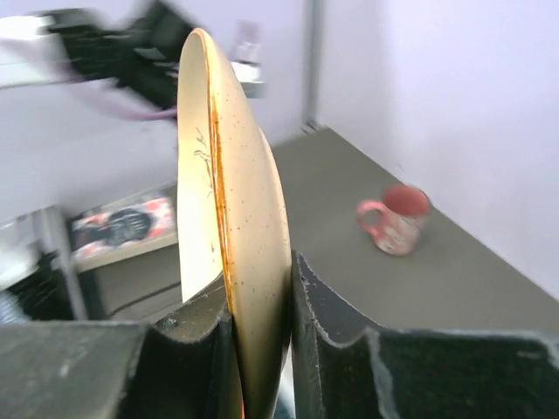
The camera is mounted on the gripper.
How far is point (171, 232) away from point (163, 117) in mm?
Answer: 300 mm.
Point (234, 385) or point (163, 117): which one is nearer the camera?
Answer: Point (234, 385).
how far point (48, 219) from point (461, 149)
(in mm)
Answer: 908 mm.
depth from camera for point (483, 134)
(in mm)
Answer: 626 mm.
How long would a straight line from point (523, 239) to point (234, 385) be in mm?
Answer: 726 mm.
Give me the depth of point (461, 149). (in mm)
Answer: 678 mm.
